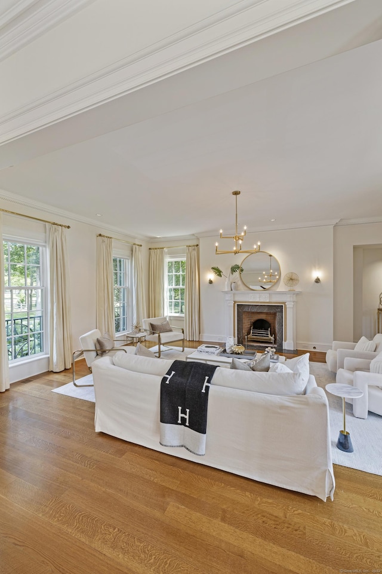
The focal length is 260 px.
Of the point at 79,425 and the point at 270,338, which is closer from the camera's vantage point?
the point at 79,425

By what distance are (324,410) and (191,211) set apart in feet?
13.2

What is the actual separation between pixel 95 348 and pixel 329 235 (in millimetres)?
5445

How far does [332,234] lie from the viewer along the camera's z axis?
579 cm

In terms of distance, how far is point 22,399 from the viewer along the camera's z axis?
3545 mm

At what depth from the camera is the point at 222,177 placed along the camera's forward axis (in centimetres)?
344

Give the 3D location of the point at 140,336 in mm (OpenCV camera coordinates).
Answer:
(-1073, 1047, 5430)

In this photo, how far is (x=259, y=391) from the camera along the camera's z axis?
2068 millimetres

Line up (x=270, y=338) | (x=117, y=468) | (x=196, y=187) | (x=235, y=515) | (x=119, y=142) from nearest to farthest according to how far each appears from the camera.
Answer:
(x=235, y=515) < (x=117, y=468) < (x=119, y=142) < (x=196, y=187) < (x=270, y=338)

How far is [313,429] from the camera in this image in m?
1.84

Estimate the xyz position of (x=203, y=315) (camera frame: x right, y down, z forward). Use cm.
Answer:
(36, 79, 714)

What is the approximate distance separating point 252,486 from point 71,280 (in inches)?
182

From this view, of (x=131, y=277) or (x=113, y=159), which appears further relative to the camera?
(x=131, y=277)

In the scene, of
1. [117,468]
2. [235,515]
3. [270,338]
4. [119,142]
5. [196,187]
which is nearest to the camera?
[235,515]

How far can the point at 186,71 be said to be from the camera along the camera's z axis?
1.14 meters

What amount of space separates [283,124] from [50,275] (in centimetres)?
433

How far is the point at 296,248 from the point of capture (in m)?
6.09

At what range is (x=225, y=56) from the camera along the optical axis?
107cm

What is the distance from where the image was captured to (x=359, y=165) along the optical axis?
3.17 metres

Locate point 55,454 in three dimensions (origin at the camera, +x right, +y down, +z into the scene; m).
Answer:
(-1.24, 1.53, 2.35)

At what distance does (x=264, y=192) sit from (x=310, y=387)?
9.78 feet

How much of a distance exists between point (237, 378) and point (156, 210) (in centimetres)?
369

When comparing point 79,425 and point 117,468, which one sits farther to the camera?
point 79,425
